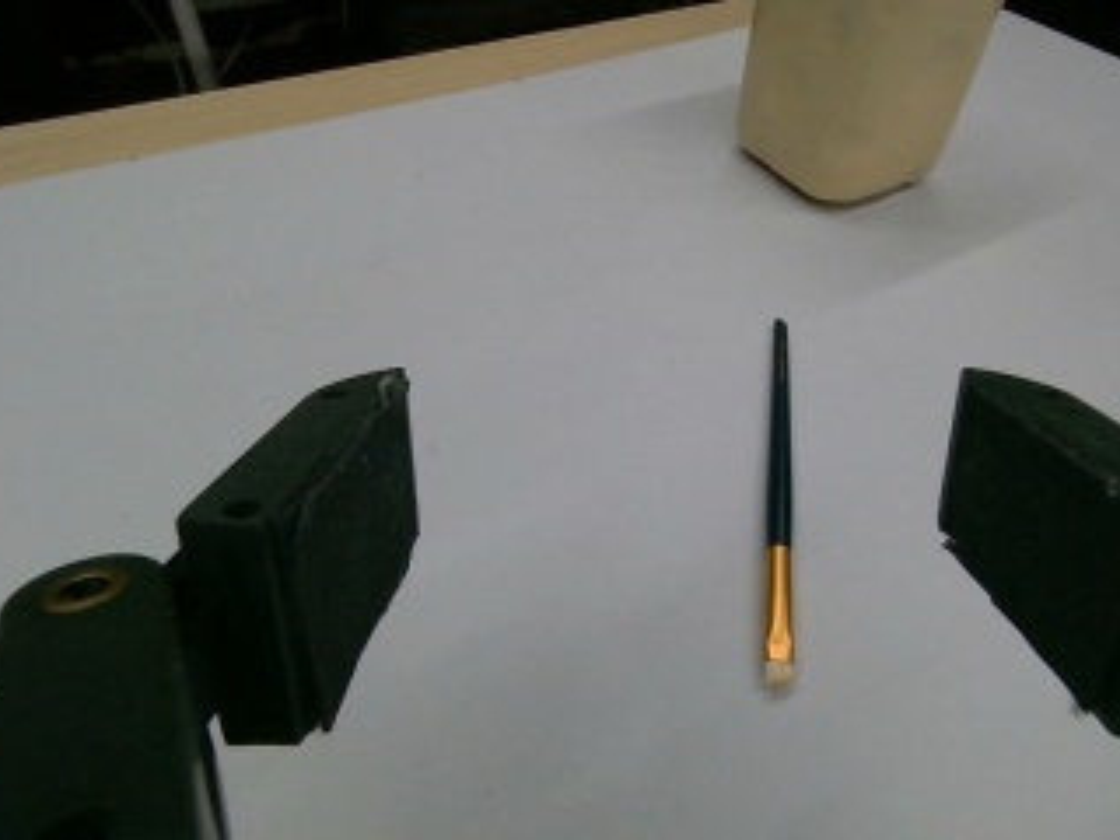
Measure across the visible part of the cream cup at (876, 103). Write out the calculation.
Actual size ≈ 10.3 cm
Edge pixels: (740, 103), (964, 103)
Apparent size = 964 − 740 = 224 px
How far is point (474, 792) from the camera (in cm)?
17.8
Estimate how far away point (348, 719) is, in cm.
18.7
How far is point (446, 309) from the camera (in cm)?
29.4
